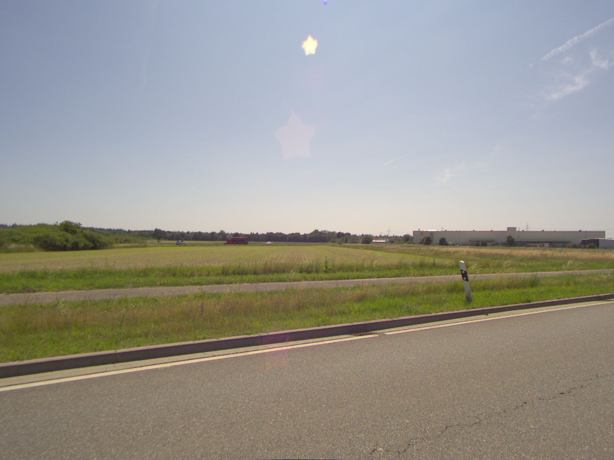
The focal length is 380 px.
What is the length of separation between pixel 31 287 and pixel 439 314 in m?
10.8

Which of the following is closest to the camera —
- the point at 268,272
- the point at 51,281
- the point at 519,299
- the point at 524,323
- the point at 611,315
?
the point at 524,323

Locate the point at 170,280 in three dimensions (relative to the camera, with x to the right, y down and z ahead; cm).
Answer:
(-451, 161, 1244)

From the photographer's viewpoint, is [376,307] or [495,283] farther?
[495,283]

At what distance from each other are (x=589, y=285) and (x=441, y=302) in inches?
310

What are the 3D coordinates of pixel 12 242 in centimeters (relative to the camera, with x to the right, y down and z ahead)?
(-4319, 175, 5464)

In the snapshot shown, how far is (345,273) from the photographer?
1565cm

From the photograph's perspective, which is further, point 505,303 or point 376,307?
point 505,303

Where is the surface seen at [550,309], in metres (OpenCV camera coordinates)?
(5.58, 1.77, 8.75)

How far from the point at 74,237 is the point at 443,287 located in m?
70.0

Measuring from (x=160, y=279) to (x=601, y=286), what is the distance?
14509 millimetres

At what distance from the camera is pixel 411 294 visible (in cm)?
1025

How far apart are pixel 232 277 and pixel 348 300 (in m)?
6.10

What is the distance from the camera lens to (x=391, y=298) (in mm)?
9124

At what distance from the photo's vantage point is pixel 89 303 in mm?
8444

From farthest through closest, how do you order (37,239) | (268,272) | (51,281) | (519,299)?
(37,239) > (268,272) > (51,281) > (519,299)

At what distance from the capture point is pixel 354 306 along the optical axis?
8.15 metres

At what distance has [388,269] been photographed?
695 inches

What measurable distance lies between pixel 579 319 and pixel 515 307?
1.48 meters

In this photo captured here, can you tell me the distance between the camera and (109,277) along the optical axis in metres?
12.4

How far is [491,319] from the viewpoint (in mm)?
7675

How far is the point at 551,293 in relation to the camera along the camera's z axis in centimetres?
1060
